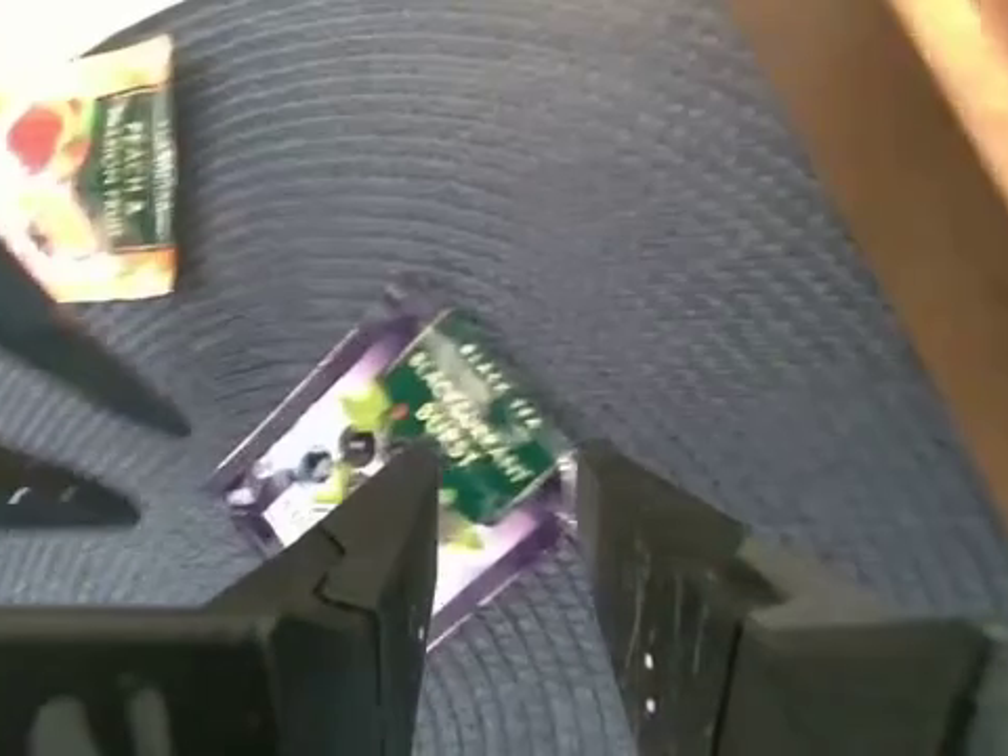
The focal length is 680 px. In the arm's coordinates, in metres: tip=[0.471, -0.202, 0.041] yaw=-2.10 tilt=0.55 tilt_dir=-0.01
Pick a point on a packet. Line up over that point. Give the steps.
Packet: pixel (412, 381)
Going straight down, the gripper lands at: (541, 483)
Offset right in the picture ≈ -0.028 m
Offset up in the picture ≈ 0.023 m
Picture right, in the arm's axes = (cos(yaw), sin(yaw)) = (cos(-2.10), sin(-2.10)) = (-0.505, -0.863)
Picture up, in the arm's axes = (-sin(yaw), cos(yaw)) = (0.863, -0.505)
Move = offset right × picture right + offset up × picture up = -0.028 × (-0.505, -0.863) + 0.023 × (0.863, -0.505) = (0.034, 0.013) m
Goal = tip + move = (0.471, -0.202) + (0.034, 0.013) = (0.505, -0.189) m
Length of the move = √(0.034² + 0.013²) = 0.036 m
Lined up before the move (within 0.02 m)? 0.036 ≥ 0.02, so no
